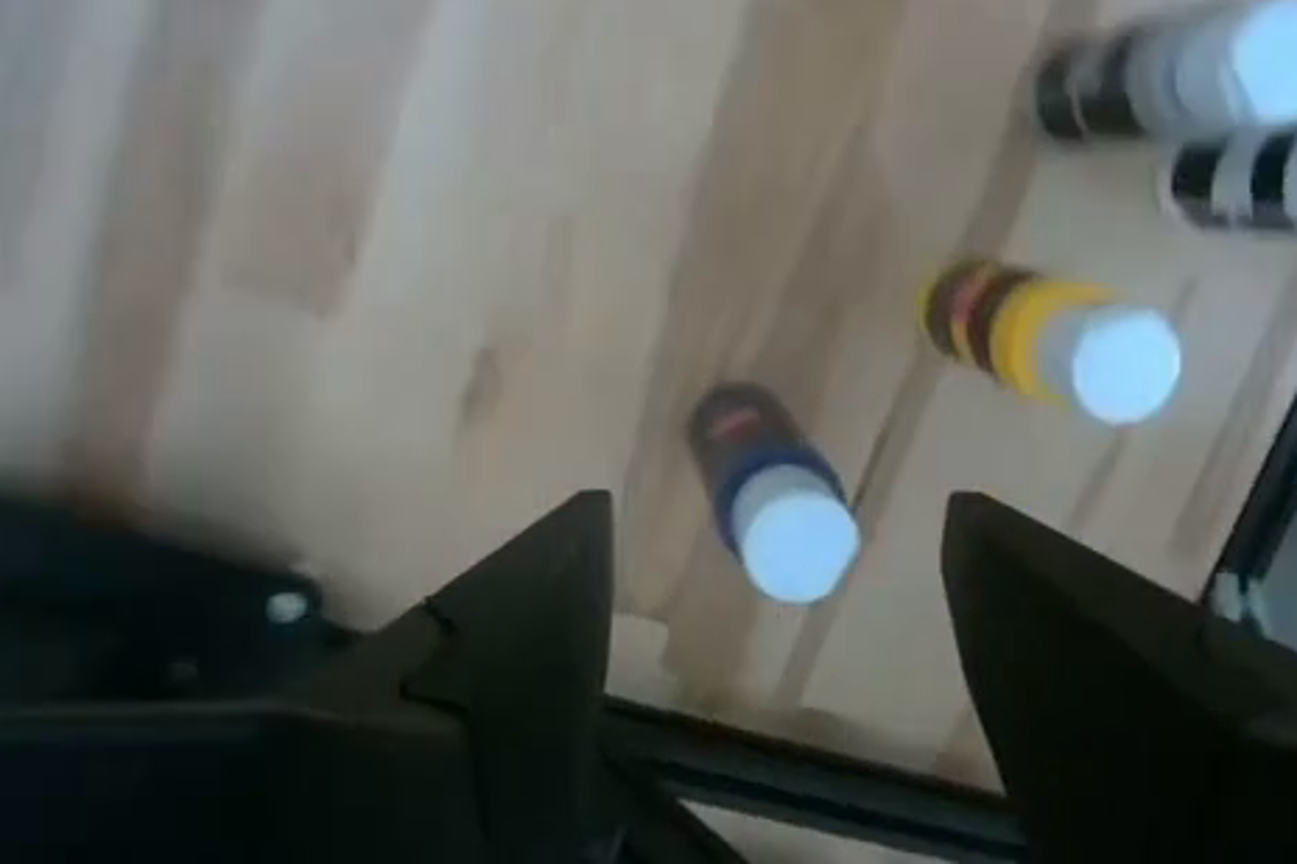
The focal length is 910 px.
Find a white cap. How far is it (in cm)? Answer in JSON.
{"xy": [798, 532], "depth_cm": 20.4}
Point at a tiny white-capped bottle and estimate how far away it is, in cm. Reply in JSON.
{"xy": [1211, 68], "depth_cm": 20.5}
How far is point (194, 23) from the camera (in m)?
0.25
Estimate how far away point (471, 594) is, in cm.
7.5
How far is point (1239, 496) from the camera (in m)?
0.33
